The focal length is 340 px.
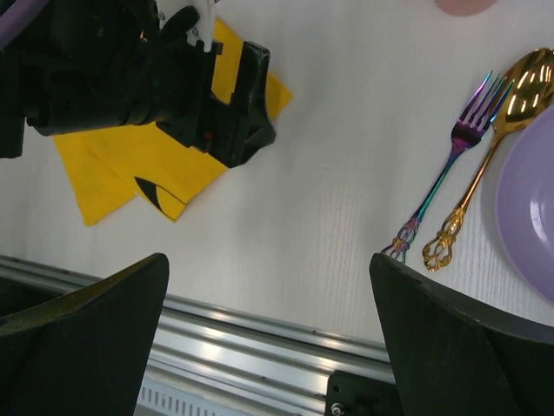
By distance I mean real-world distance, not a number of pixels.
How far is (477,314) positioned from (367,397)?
307 millimetres

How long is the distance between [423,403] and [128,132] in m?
0.46

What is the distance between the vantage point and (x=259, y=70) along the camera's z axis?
9.98 inches

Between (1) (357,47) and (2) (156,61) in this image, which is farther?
(1) (357,47)

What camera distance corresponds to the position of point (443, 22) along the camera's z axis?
316mm

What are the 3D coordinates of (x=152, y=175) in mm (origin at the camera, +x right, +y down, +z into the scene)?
(-162, -42, 443)

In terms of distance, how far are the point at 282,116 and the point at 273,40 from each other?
0.283 feet

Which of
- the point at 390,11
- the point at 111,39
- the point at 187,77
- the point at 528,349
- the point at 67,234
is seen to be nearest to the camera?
the point at 528,349

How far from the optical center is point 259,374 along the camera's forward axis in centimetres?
38.9

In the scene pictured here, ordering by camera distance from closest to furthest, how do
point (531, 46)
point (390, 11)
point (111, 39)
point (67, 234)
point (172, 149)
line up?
1. point (111, 39)
2. point (531, 46)
3. point (390, 11)
4. point (172, 149)
5. point (67, 234)

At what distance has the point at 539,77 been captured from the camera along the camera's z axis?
27.2 cm

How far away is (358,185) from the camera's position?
34.6cm

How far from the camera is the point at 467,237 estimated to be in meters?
0.31

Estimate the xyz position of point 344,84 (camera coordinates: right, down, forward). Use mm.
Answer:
(70, -126, 350)

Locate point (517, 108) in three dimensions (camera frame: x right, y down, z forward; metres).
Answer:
(0.200, -0.083, 0.281)

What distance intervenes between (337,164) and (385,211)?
69mm

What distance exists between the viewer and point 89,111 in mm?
207

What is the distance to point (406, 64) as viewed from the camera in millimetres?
328

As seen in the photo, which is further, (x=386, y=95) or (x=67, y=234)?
(x=67, y=234)

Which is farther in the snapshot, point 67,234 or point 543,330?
point 67,234

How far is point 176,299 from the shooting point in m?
0.43

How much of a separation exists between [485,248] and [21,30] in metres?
0.36

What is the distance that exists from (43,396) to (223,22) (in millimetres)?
423
